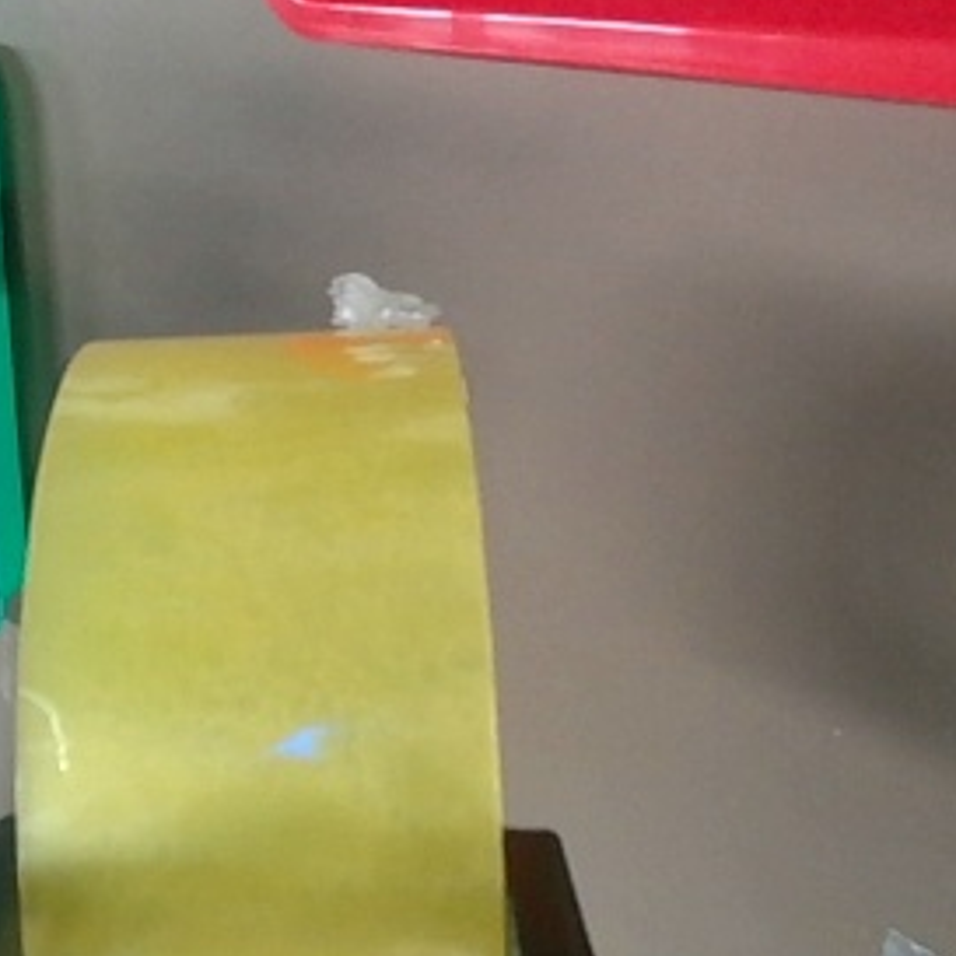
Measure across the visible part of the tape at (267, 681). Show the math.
True span ≈ 4.7 cm
Opposite edges: (15, 770), (498, 745)
Span in the image = √((498 − 15)² + (770 − 745)²) = 484 px
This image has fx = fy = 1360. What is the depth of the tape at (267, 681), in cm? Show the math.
Distance from the camera = focal length × true span / span in the image = 1360 × 4.7 / 484 = 13.2 cm
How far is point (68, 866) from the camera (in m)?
0.129
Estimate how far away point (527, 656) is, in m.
0.486
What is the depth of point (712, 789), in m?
0.434
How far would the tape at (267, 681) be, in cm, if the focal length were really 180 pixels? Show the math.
Distance from the camera = focal length × true span / span in the image = 180 × 4.7 / 484 = 1.7 cm
